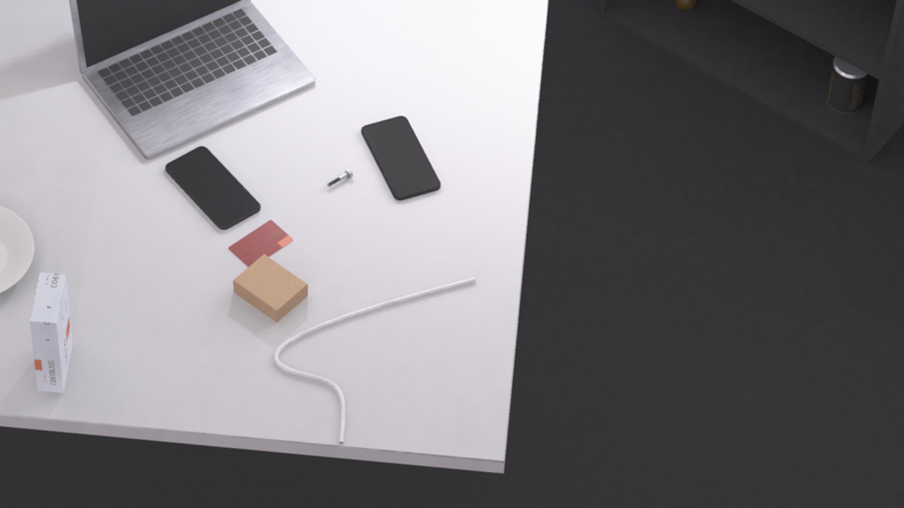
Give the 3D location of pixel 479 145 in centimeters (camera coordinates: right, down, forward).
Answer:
(4.2, -16.9, 473.8)

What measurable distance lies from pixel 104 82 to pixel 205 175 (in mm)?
248

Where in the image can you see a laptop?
[182,65]

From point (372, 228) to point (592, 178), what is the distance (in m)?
1.326

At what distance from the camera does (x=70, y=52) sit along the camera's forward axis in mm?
4830

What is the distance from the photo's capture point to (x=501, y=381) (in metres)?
4.449

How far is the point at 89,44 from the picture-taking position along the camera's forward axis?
187.24 inches

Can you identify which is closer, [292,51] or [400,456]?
[400,456]

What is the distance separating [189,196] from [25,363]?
15.47 inches

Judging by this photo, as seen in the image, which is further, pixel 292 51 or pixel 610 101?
pixel 610 101

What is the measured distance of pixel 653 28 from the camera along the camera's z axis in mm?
6129

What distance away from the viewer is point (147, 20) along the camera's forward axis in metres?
4.797

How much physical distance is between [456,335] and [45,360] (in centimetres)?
60.8

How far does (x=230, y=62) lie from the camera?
4813 millimetres

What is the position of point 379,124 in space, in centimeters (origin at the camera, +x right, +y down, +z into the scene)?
(-11.3, -20.2, 474.7)

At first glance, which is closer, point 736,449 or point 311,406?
point 311,406

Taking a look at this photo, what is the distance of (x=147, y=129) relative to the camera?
4717 mm

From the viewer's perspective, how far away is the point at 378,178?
468.8cm
